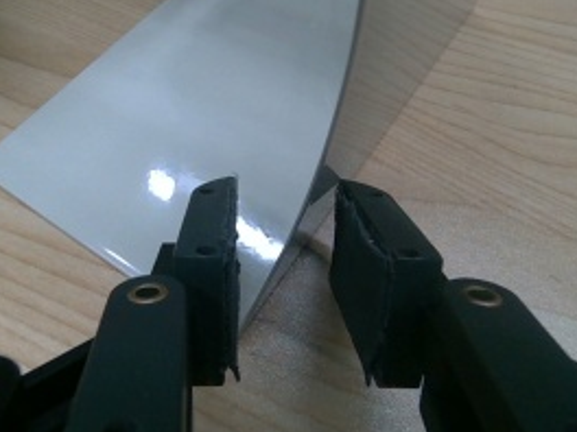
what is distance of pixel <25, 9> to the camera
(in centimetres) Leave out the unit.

15.4

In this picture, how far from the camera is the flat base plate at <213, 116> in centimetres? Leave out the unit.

13.3

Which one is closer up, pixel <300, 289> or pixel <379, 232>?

pixel <379, 232>

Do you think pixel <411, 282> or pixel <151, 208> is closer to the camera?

pixel <411, 282>

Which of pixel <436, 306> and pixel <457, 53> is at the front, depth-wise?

pixel <436, 306>

